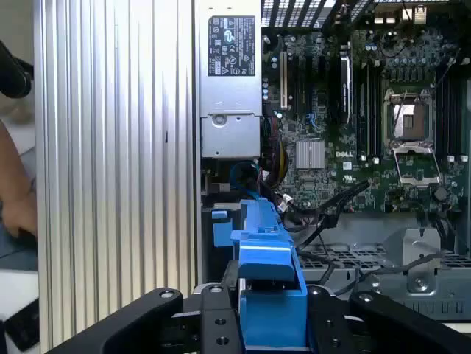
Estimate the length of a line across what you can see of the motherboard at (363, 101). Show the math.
True size ~ 27.7 cm
Endpoints: (362, 29), (367, 211)
Size in the image = sqrt((367 - 362)**2 + (211 - 29)**2) = 182 px
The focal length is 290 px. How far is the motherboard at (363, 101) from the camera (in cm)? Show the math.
Depth = focal length * true size / size in the image = 290 * 27.7 / 182 = 44.1 cm
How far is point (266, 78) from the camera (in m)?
0.443
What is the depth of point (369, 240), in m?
0.470
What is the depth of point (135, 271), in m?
0.478
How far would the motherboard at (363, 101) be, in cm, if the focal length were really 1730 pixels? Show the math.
Depth = focal length * true size / size in the image = 1730 * 27.7 / 182 = 263.3 cm
